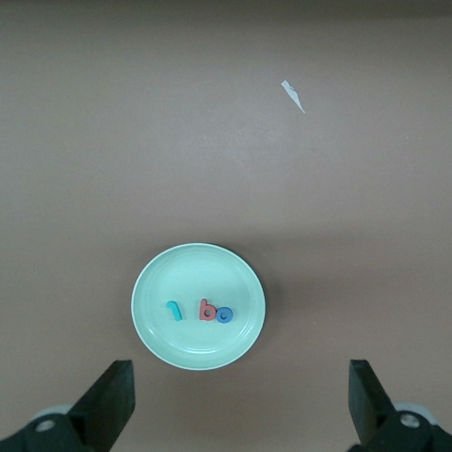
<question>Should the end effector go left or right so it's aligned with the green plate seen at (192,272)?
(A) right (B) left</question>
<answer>B</answer>
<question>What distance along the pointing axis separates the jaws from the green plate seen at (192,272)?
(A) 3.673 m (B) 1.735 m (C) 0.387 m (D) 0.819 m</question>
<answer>C</answer>
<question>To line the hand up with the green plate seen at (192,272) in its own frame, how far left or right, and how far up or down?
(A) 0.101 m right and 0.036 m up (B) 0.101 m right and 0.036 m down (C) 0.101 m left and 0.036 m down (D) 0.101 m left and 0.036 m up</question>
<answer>C</answer>
